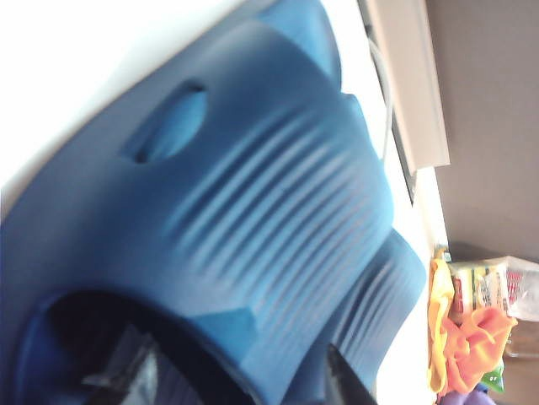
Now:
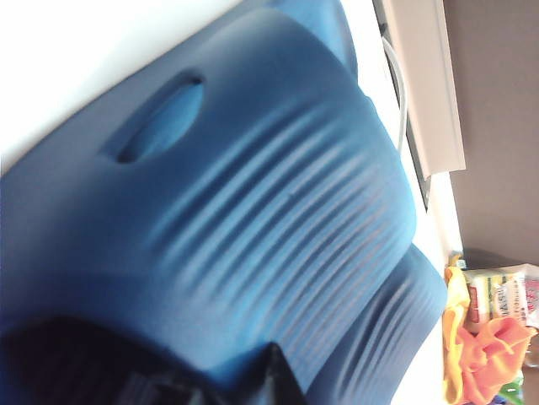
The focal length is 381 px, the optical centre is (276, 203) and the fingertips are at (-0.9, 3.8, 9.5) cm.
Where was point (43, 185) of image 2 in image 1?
[72, 183]
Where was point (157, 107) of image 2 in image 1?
[166, 112]
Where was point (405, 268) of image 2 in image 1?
[387, 251]
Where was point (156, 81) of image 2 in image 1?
[163, 88]
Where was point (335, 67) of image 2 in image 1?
[319, 78]
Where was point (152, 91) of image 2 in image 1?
[161, 98]
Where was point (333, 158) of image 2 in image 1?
[320, 156]
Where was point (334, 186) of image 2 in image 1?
[322, 181]
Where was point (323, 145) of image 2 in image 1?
[311, 146]
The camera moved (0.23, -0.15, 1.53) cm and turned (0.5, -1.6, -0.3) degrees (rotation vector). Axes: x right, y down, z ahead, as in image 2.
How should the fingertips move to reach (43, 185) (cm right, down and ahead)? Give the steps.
Same point in image 1: (72, 183)
Lens distortion: small
With the camera's turn undone = (72, 183) rotated by (-0.5, 1.6, 0.3) degrees = (86, 186)
Disparity in x = 86 - 43 = 43 px
Pixels from centre = 86 - 276 = -190 px
Depth = (focal length * move right - pixels from centre * move ahead) / disparity = (381 * 0.23 - (-190) * 1.53) / 43 = (87.63 - (-290.7)) / 43 = 378.33 / 43 = 8.8 cm
Right of the camera = (x - centre x) * depth / focal length = (43 - 276) * 8.8 / 381 = -5.4 cm
Down from the camera = (y - centre y) * depth / focal length = (185 - 203) * 8.8 / 381 = -0.4 cm
From the fingertips = (right, down, depth) - fingertips = (-5.4, -0.4, 8.8) - (-0.9, 3.8, 9.5) = (-4.5, -4.2, -0.7) cm
Between the fingers? no
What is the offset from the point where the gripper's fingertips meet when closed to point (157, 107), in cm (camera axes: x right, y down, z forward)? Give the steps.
Same point in image 1: (166, 112)
Lens distortion: small
With the camera's turn undone = (166, 112) rotated by (-0.5, 1.6, 0.3) degrees = (178, 116)
Disparity in x = 178 - 157 = 21 px
Pixels from centre = 178 - 276 = -98 px
Depth = (focal length * move right - pixels from centre * move ahead) / disparity = (381 * 0.23 - (-98) * 1.53) / 21 = (87.63 - (-149.94)) / 21 = 237.57 / 21 = 11.3 cm
Right of the camera = (x - centre x) * depth / focal length = (157 - 276) * 11.3 / 381 = -3.5 cm
Down from the camera = (y - centre y) * depth / focal length = (107 - 203) * 11.3 / 381 = -2.8 cm
From the fingertips = (right, down, depth) - fingertips = (-3.5, -2.8, 11.3) - (-0.9, 3.8, 9.5) = (-2.6, -6.6, 1.8) cm
Between the fingers? no
